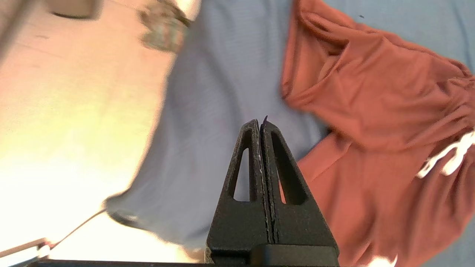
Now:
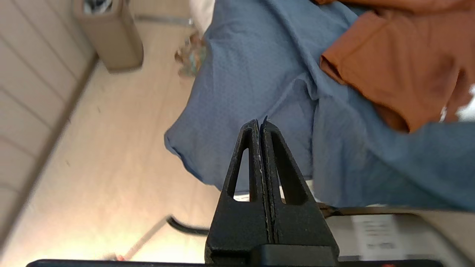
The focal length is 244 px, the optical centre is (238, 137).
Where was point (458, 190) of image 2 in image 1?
out of view
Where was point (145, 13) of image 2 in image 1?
out of view
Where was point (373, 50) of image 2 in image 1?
[314, 184]
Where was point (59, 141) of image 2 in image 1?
out of view
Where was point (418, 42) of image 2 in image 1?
[351, 186]
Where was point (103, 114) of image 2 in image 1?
[41, 73]
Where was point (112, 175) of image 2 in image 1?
[50, 150]
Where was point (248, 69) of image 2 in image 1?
[198, 175]
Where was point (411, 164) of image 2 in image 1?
out of view
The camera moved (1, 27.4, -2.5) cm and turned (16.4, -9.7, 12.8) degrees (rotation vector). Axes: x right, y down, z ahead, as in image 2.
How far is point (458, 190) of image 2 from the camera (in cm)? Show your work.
Match in image 1: out of view, so can't triangulate
Depth ≈ 33.4 cm
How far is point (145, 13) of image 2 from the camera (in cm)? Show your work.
Match in image 1: out of view, so can't triangulate
Depth ≈ 130.6 cm
